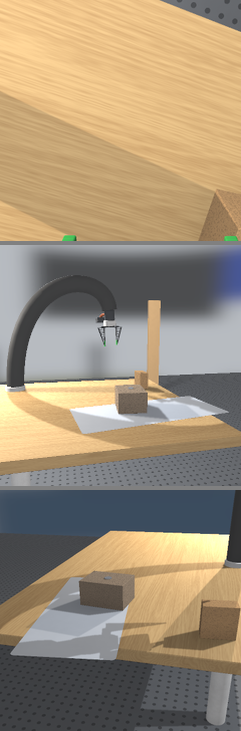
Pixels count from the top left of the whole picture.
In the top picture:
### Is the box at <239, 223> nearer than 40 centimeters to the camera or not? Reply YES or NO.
YES.

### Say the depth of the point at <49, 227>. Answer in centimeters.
37.1 centimeters.

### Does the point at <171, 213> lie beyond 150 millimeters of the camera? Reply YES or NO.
YES.

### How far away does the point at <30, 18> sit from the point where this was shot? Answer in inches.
12.3 inches.

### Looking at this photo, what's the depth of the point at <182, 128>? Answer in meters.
0.335 meters.

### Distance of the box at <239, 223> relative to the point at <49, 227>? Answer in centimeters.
21.7 centimeters.

